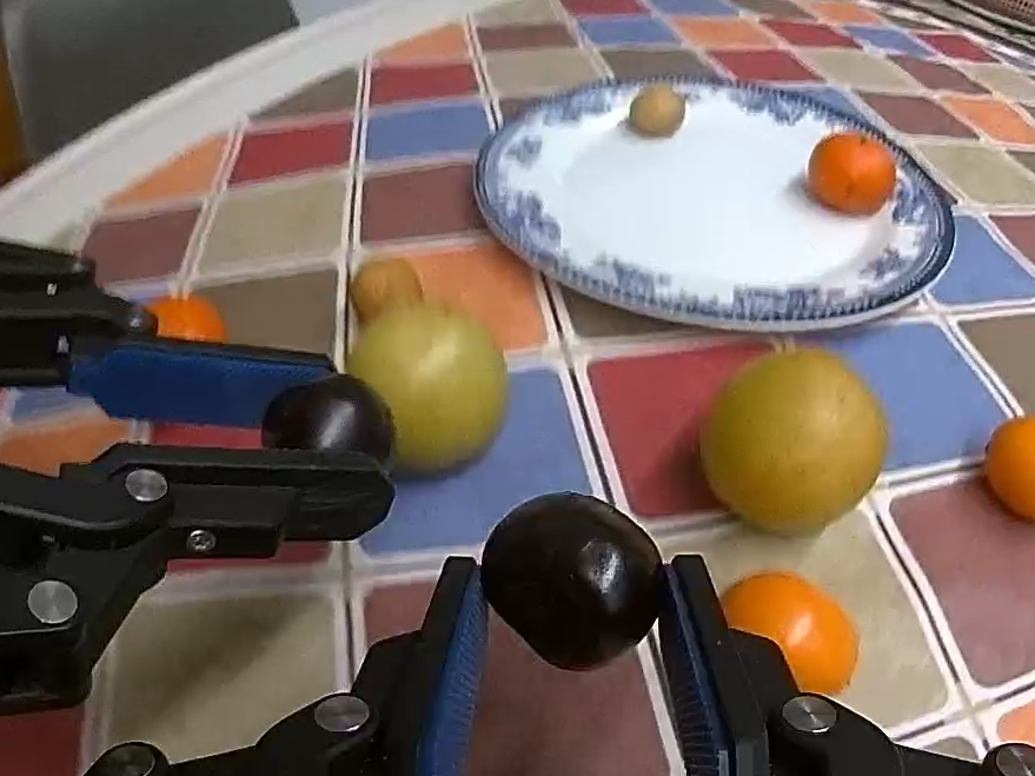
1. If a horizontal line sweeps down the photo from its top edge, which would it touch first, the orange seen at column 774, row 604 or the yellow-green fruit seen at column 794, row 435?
the yellow-green fruit
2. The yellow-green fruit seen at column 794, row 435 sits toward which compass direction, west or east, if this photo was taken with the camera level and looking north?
east
